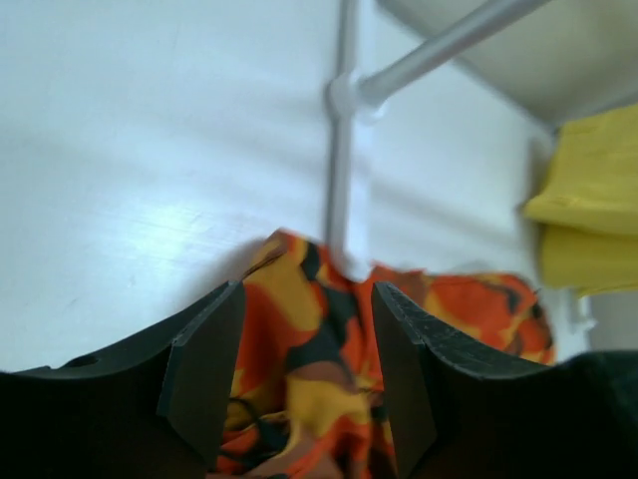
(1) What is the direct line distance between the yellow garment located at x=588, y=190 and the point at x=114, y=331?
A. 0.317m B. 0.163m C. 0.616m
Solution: C
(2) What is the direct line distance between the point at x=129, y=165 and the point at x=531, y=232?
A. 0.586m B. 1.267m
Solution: A
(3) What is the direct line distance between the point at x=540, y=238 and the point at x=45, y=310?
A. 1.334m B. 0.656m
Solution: B
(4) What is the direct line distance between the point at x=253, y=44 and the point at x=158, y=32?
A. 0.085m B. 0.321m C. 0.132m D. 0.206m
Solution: A
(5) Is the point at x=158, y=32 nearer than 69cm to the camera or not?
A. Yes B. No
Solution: A
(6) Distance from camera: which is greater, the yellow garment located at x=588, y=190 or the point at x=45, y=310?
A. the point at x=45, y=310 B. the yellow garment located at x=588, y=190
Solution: B
